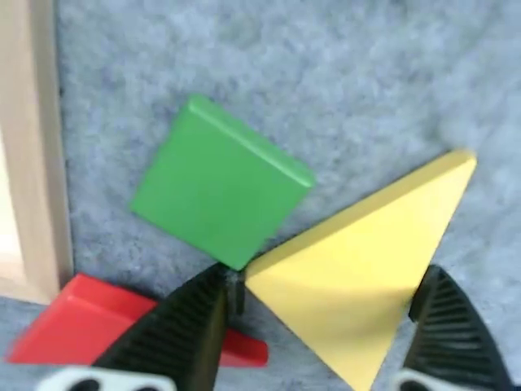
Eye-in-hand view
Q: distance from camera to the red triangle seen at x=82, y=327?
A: ~0.103 m
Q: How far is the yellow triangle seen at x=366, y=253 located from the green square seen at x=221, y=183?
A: ~0.043 m
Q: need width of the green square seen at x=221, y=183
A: ~0.034 m
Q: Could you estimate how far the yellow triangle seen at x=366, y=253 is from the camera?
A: ~0.098 m
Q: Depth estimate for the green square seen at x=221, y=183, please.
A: ~0.088 m
